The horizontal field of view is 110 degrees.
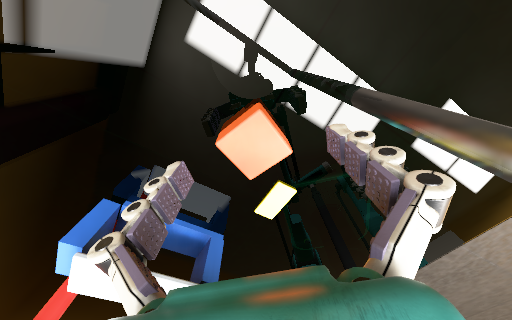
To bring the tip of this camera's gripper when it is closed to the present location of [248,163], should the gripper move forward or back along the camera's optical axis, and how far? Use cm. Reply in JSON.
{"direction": "forward", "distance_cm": 3.1}

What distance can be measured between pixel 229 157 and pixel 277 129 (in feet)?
0.17

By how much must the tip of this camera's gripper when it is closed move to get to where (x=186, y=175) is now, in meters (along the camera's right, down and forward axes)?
(-0.057, 0.016, 0.000)

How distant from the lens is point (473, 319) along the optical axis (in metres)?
2.35

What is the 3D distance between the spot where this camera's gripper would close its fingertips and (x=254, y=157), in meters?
0.03

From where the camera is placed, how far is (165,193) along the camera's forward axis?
0.390 ft

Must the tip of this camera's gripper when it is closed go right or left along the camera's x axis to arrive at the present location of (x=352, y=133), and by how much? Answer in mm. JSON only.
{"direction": "right", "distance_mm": 63}

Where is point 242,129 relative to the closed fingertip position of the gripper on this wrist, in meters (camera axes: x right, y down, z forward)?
(-0.011, -0.024, 0.013)

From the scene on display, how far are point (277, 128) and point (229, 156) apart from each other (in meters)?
0.05

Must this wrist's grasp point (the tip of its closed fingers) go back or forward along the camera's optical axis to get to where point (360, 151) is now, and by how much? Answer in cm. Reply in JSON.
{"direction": "back", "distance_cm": 5.0}

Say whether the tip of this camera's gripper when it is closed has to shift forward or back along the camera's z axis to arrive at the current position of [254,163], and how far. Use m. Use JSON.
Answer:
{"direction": "forward", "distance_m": 0.031}

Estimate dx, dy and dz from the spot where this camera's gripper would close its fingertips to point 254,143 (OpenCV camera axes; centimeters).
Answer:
(-0.1, -1.2, 2.0)

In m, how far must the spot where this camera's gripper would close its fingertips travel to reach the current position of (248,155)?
0.03

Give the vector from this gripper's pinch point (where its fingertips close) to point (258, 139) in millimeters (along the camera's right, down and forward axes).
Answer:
(3, -15, 18)

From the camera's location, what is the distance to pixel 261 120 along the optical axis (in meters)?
0.16

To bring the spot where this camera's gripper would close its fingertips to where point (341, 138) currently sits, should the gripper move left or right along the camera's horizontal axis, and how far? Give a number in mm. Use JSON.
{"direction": "right", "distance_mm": 56}

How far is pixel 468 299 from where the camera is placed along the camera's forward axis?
2068mm

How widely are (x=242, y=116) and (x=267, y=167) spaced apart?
0.06 meters

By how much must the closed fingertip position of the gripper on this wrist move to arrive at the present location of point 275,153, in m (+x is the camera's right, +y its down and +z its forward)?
(0.020, -0.003, 0.026)

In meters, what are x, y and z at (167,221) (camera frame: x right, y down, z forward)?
(-0.058, 0.040, 0.118)
